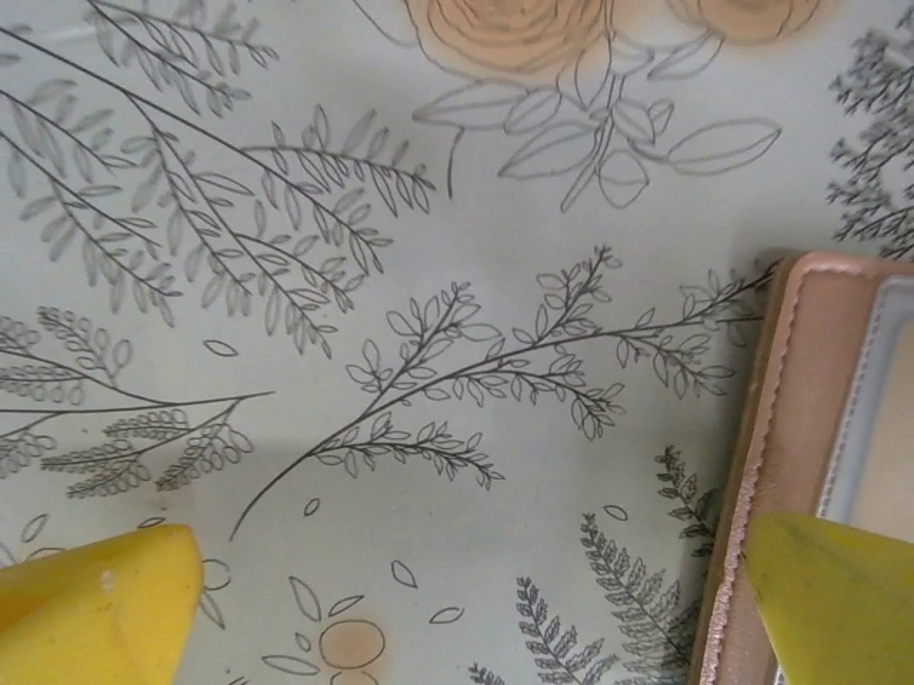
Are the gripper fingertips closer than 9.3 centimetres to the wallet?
yes
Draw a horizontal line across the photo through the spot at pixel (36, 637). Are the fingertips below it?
no
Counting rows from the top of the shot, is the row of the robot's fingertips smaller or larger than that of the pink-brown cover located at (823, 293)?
larger
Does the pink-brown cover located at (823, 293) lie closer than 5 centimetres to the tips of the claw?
no
